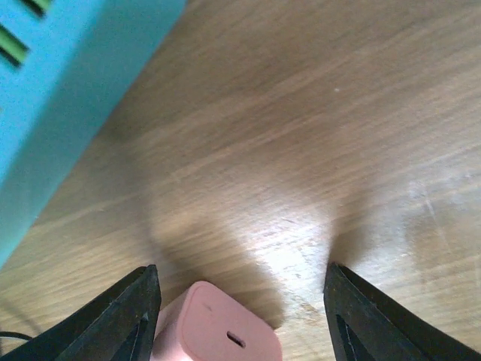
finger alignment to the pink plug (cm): left by 1.2, then down by 0.6
